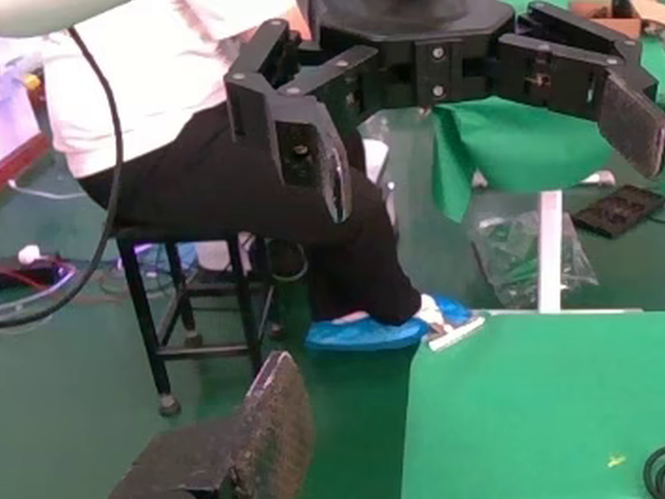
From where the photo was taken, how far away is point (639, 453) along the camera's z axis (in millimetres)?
667

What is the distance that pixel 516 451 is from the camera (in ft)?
2.291

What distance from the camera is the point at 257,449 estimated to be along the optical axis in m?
0.120

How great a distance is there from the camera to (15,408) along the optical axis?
208.7 centimetres

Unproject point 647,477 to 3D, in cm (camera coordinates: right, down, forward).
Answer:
(26.0, 18.9, 63.4)

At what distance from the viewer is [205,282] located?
2.367 meters

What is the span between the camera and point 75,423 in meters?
2.003

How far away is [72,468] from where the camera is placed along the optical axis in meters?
1.865

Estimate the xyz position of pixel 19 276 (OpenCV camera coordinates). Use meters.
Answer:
(-0.850, 0.085, 2.528)

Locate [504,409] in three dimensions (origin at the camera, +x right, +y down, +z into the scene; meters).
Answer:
(0.161, 0.150, 0.749)

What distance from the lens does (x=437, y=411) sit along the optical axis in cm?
76.1

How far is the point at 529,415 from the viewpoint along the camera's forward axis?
0.736 m
